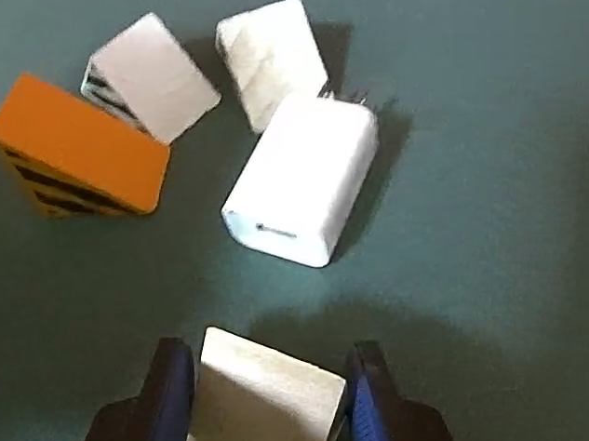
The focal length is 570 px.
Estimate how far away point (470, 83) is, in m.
0.192
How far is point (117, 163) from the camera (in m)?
0.176
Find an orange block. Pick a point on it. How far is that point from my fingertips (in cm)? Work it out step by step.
Where the fingertips would meet: pixel (270, 363), depth ≈ 12.9 cm
Orange block: pixel (74, 157), depth ≈ 16.8 cm
Forward = object depth - fingertip depth = 16.8 - 12.9 = 3.9 cm
Right of the fingertips ≈ -5.9 cm
Down from the fingertips ≈ -5.1 cm
Straight-line distance = √(forward² + right² + down²) = √(3.9² + (-5.9)² + (-5.1)²) = 8.7 cm
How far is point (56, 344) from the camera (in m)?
0.155
